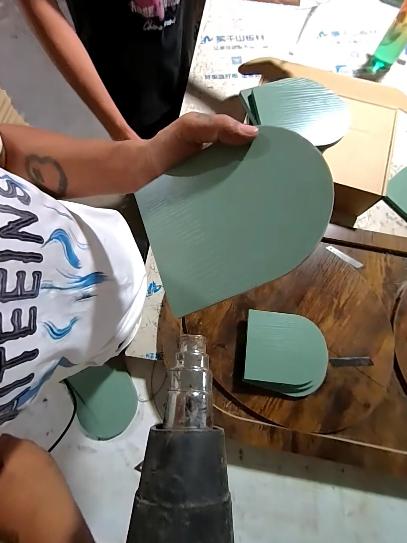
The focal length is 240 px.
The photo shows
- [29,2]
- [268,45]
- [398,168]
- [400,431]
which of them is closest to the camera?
[29,2]

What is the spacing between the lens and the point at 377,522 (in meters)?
0.510

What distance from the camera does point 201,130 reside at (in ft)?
0.722

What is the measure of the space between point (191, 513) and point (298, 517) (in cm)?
62.8

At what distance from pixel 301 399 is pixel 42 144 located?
0.642 metres

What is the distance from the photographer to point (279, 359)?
50.3 centimetres

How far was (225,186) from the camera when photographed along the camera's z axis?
0.230 metres

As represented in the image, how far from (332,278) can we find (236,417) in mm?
406

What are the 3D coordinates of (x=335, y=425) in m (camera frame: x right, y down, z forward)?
(0.291, 0.342, 0.507)

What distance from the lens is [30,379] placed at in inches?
8.73

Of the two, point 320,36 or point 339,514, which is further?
point 320,36

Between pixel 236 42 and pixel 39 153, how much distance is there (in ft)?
3.015

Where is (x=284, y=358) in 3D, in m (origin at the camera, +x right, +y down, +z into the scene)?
(0.175, 0.189, 0.504)

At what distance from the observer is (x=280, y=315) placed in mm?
533

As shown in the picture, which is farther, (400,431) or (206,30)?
(206,30)

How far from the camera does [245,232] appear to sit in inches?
8.68

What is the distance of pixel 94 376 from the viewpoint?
1.972ft

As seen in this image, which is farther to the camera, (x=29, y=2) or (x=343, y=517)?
(x=343, y=517)

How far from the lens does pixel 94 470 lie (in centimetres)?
54.0

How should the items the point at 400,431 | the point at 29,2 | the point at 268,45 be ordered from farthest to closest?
the point at 268,45, the point at 400,431, the point at 29,2

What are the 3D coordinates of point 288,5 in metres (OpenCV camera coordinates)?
(0.311, -0.965, 0.899)

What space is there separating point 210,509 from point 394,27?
3.974 feet

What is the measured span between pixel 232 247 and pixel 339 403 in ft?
1.698
